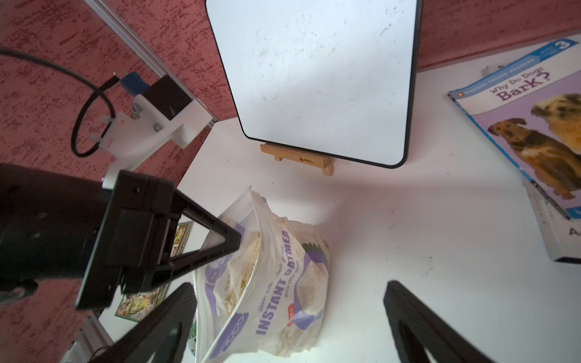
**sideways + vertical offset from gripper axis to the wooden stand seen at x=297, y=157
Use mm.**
right 19 mm / down 65 mm

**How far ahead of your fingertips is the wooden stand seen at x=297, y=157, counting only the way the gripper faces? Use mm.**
approx. 333 mm

